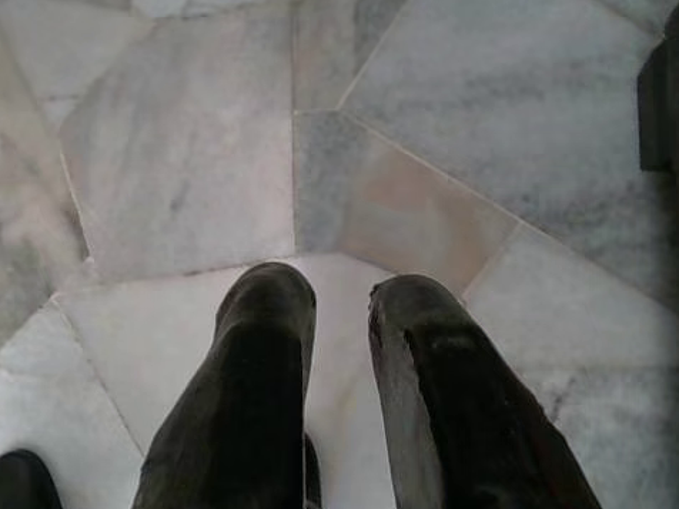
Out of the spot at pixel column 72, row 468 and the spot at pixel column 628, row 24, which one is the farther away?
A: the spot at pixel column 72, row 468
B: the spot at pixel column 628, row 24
B
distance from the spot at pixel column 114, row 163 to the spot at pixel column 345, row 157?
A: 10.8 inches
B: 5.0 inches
A
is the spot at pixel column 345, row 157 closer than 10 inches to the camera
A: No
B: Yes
A
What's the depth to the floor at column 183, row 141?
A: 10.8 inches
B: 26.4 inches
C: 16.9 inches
B
